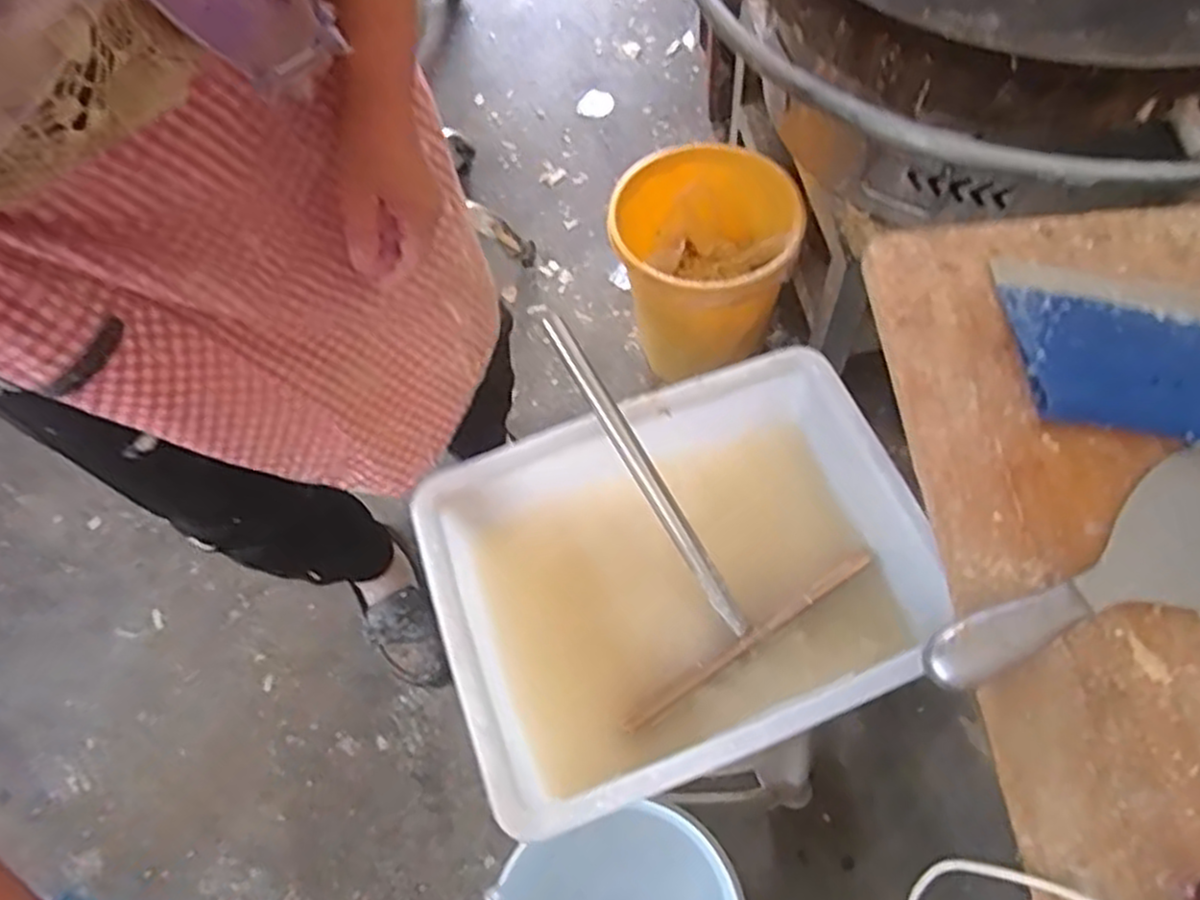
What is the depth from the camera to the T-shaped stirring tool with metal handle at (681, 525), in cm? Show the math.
Edge pixels: (548, 310), (634, 733)
True span across the line of sight ≈ 34.2 cm
Span in pixels = √((634 - 548)² + (733 - 310)²) = 432 px
Focal length ≈ 750 px
Depth = focal length · true span / span in pixels = 750 · 34.2 / 432 = 59.4 cm
